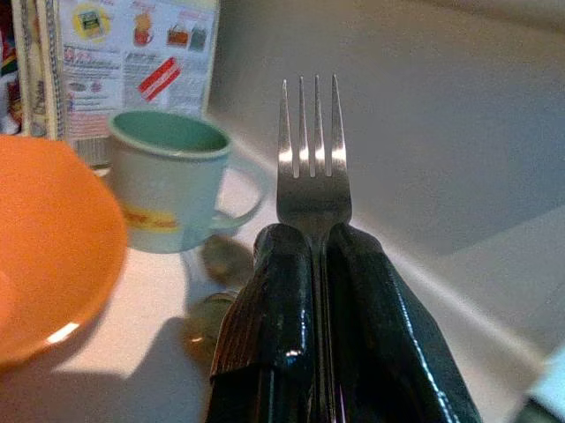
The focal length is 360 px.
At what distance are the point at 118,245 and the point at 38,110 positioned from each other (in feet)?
0.672

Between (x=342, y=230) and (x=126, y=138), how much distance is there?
0.171 meters

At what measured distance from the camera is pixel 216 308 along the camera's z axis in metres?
0.220

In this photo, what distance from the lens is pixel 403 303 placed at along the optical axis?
6.4 centimetres

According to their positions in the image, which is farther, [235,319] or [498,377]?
[498,377]

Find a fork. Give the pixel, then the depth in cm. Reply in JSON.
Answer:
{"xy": [311, 159], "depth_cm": 12.7}

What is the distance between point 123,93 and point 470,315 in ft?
1.031

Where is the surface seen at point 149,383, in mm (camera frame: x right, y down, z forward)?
(-65, 82, 170)

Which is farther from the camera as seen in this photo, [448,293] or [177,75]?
[177,75]

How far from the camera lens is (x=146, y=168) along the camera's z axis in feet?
0.711

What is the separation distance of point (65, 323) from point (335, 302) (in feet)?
0.336

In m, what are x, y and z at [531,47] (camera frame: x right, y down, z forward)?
(0.135, -0.091, 0.197)

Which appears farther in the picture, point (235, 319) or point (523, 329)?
point (523, 329)

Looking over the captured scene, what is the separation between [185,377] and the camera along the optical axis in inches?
7.02

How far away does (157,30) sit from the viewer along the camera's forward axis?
293mm

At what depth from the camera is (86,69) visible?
270mm

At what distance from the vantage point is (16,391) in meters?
0.152

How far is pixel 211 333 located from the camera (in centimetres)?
20.3
